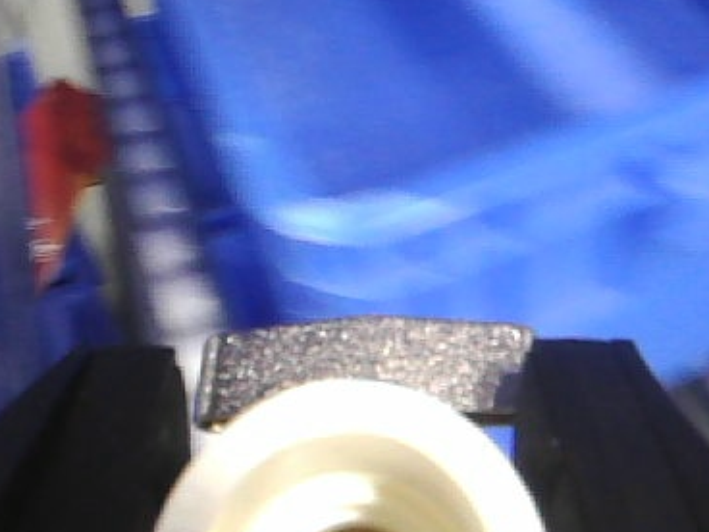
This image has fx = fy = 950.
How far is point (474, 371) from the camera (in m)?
0.117
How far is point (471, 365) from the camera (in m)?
0.117
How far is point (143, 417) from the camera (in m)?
0.095
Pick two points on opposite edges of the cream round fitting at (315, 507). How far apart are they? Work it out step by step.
Physical size ≈ 3.5 cm
Edges: (166, 507), (534, 507)
Size in pixels = 534 - 166 = 368 px
